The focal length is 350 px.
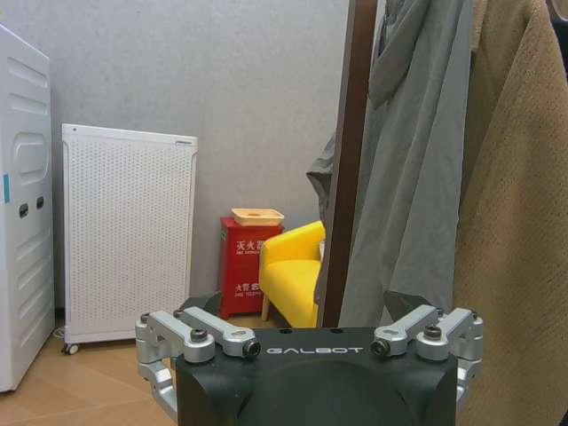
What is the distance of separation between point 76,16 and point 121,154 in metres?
0.83

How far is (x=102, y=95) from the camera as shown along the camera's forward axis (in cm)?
175.7

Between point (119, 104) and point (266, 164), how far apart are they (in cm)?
86.5

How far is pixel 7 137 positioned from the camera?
1.03 meters

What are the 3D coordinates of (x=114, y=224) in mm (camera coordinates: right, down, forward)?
(-701, 29, 1426)

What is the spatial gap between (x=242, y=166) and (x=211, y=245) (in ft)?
1.65

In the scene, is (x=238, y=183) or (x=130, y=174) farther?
(x=238, y=183)

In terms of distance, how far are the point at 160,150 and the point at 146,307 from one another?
2.278ft

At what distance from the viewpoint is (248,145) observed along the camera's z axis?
2087 millimetres

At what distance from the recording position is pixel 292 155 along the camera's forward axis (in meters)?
2.20

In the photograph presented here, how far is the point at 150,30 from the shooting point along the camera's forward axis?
1.78m

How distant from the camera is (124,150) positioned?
55.17 inches

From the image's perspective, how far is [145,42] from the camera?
5.847 ft

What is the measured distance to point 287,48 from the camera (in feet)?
6.76

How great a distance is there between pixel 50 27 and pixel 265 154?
4.003 ft

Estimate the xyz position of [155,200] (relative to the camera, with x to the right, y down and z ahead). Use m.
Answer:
(-0.556, -0.076, 1.490)

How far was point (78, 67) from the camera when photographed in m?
1.70

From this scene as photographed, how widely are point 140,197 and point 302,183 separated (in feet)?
3.52

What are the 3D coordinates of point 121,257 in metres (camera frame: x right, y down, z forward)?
(-0.689, 0.167, 1.456)

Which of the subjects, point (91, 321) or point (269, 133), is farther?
point (269, 133)
